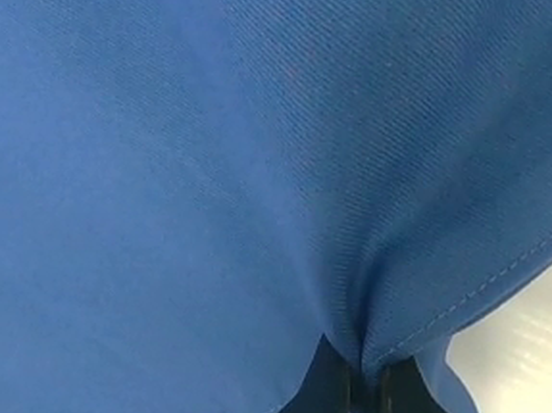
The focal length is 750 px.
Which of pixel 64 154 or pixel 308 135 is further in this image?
pixel 64 154

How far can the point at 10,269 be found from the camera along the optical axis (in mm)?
191

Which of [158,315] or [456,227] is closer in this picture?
[456,227]

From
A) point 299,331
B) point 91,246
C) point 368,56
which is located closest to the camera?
point 368,56

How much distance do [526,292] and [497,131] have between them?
3.20 inches

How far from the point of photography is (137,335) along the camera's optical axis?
18.5 centimetres

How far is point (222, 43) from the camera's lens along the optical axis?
12.2 cm

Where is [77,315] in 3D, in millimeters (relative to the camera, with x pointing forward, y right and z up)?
(190, -48, -27)

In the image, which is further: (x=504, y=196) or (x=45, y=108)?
(x=45, y=108)

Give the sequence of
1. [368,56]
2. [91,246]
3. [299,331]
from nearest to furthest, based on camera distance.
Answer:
1. [368,56]
2. [299,331]
3. [91,246]

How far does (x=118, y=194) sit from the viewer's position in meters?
0.17

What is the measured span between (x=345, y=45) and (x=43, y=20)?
0.07m

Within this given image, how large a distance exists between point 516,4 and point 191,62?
2.28 inches

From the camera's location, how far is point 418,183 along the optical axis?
12.1 centimetres

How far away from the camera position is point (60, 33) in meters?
0.15

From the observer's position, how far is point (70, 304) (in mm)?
189

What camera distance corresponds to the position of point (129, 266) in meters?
0.17

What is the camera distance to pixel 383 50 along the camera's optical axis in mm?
112

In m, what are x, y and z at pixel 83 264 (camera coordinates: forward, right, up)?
(0.180, -0.044, -0.014)

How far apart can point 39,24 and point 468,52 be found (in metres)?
0.08

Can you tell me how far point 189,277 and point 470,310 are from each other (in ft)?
0.22

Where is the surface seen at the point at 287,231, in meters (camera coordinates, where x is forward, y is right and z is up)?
(0.132, 0.002, -0.004)

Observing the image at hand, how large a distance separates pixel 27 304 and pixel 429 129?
12.1 centimetres
